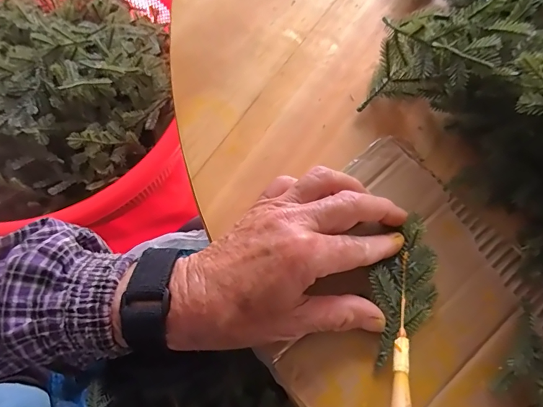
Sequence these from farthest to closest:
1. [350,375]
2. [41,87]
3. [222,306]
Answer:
[41,87] → [350,375] → [222,306]

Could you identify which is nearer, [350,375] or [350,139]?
[350,375]

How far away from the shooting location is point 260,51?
0.336 m

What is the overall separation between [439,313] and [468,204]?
0.078 m

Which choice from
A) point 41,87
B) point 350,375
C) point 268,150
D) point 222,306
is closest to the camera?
point 222,306

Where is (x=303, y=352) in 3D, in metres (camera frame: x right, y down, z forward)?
(0.020, 0.092, 0.245)

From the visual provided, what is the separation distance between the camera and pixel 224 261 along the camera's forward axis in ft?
0.727

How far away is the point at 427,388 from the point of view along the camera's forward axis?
235mm

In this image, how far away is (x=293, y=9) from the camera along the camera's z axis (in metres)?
0.351

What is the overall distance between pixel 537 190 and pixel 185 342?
23.6cm

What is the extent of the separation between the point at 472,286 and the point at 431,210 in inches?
2.20

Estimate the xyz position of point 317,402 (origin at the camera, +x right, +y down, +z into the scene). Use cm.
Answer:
(2.7, 11.7, 23.4)

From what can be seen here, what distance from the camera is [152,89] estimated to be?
499mm

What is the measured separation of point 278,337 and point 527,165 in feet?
0.630

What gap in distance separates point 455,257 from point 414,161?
0.074m

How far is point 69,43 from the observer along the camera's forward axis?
0.467 metres

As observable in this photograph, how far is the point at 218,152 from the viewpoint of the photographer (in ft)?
0.991

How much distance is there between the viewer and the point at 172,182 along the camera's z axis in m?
0.596

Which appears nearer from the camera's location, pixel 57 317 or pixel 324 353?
pixel 57 317

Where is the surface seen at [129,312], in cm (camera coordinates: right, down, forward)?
(-7.5, 5.8, 21.2)

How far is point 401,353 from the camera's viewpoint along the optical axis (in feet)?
0.685

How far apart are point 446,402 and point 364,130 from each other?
7.51 inches

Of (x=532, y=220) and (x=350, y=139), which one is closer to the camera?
(x=532, y=220)
